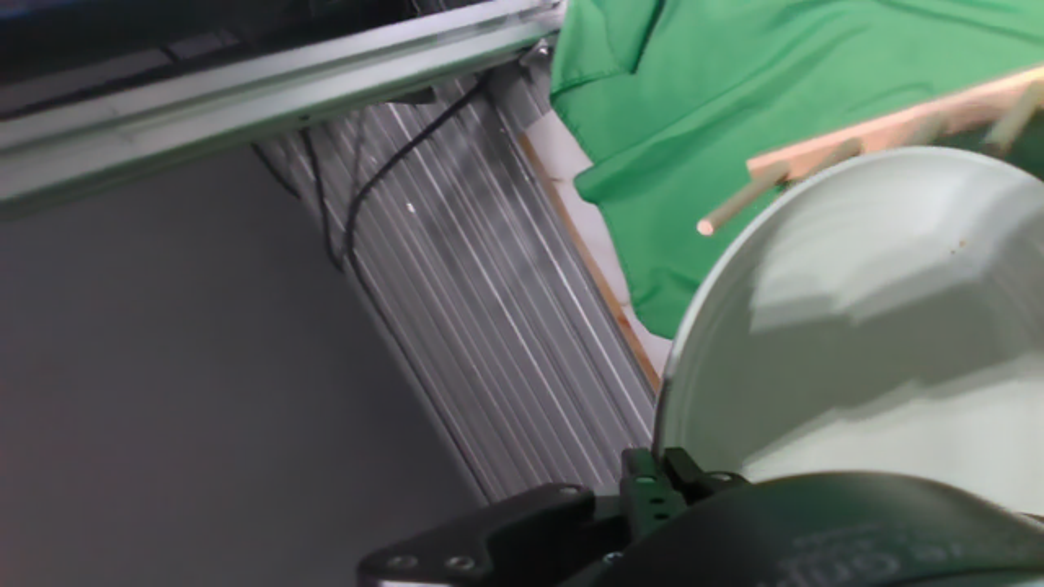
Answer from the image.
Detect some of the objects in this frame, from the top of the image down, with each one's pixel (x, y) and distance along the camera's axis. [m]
- green cloth: [669, 101]; 0.470 m
- wooden dish rack: [1007, 105]; 0.342 m

